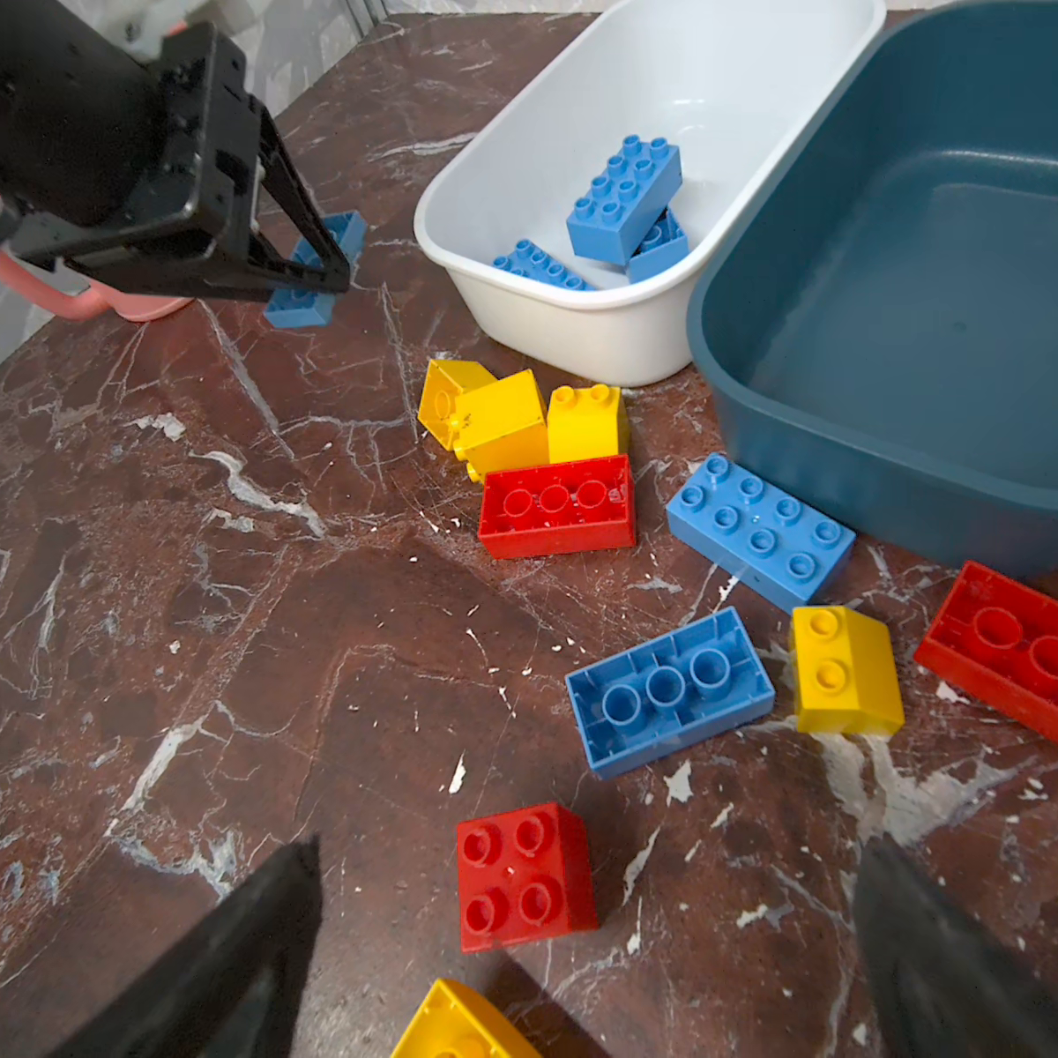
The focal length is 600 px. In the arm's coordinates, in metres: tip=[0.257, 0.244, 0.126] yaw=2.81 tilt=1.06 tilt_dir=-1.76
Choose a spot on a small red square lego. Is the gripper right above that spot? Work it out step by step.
Small red square lego: pixel (526, 875)
Going straight down, the gripper lands at: (670, 911)
Error right in the picture: about -0.036 m
Error up in the picture: about 0.007 m
Picture right, in the arm's axes = (cos(yaw), sin(yaw)) = (cos(2.81), sin(2.81)) = (-0.946, 0.326)
Picture up, in the arm's axes = (-sin(yaw), cos(yaw)) = (-0.326, -0.946)
Move = error right * picture right + error up * picture up = -0.036 * (-0.946, 0.326) + 0.007 * (-0.326, -0.946) = (0.032, -0.018) m
Target = tip + move = (0.257, 0.244) + (0.032, -0.018) = (0.289, 0.226) m
Length of the move = sqrt(0.032^2 + (-0.018)^2) = 0.037 m
Lined up (within 0.02 m)? 0.037 >= 0.02, so no
